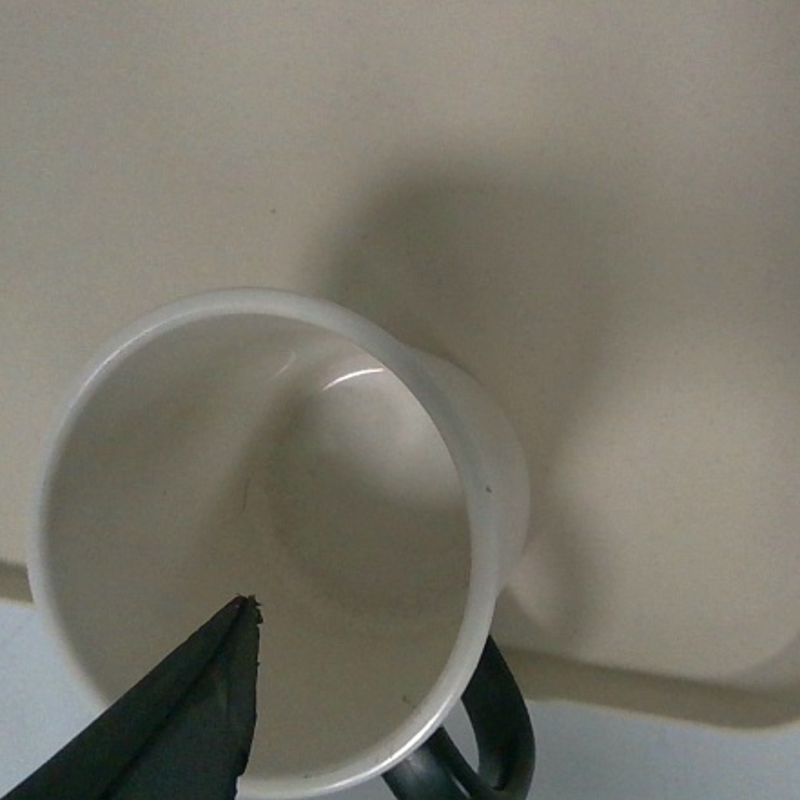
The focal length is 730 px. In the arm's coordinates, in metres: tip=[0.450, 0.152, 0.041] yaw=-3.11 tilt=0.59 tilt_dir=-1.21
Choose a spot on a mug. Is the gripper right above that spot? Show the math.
Mug: at (256, 447)
Going straight down, the gripper lands at: (570, 529)
Error right in the image ~ -0.091 m
Error up in the image ~ 0.022 m
Image right, in the arm's axes = (cos(yaw), sin(yaw)) = (cos(-3.11), sin(-3.11)) = (-1.000, -0.032)
Image up, in the arm's axes = (-sin(yaw), cos(yaw)) = (0.032, -1.000)
Move = error right * image right + error up * image up = -0.091 * (-1.000, -0.032) + 0.022 * (0.032, -1.000) = (0.092, -0.019) m
New position = tip + move = (0.450, 0.152) + (0.092, -0.019) = (0.542, 0.133) m
Length of the move = sqrt(0.092**2 + (-0.019)**2) = 0.094 m
Lined up (within 0.02 m)? 0.094 >= 0.02, so no
